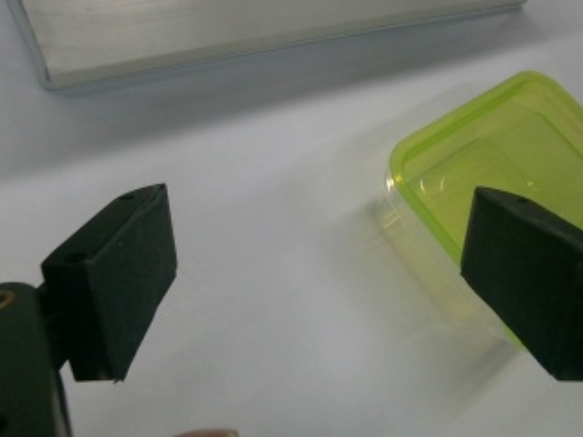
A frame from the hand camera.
Q: Are the camera and point (255,215) separated by more than 160 mm? Yes or no?
A: yes
Q: Between point (332,101) and point (458,119), what's closest to the camera?
A: point (458,119)
Q: how about point (288,37), is it farther than 100 mm from the camera
Yes or no?
A: yes
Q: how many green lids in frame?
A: There is one green lid.
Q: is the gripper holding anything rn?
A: Nothing between the fingers
Q: What depth does the camera see the container at (525,172) at? Measure in millimetres.
A: 212 mm
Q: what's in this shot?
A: A wrist-camera view of two dark gripper fingers over a white surface, with a clear container with a translucent yellow-green lid on the right and part of a metallic-looking rectangular object at the top.
